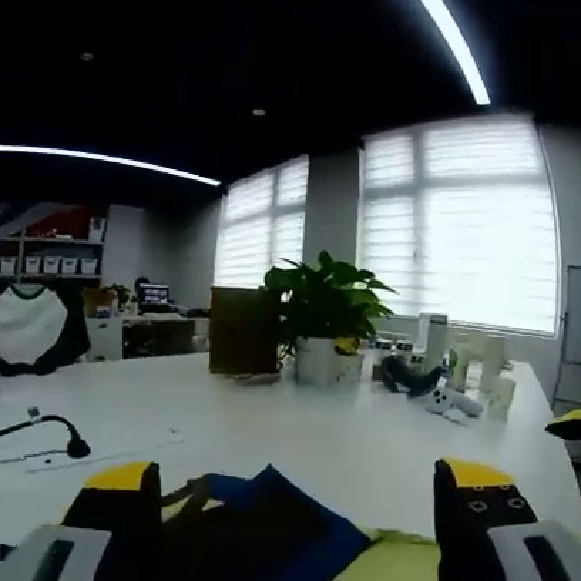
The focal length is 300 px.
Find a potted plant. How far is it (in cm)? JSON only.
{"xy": [329, 304], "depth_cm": 80.8}
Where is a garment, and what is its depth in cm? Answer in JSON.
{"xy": [51, 321], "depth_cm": 72.4}
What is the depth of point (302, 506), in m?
0.275
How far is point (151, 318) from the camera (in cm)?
268.1
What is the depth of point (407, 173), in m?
2.257
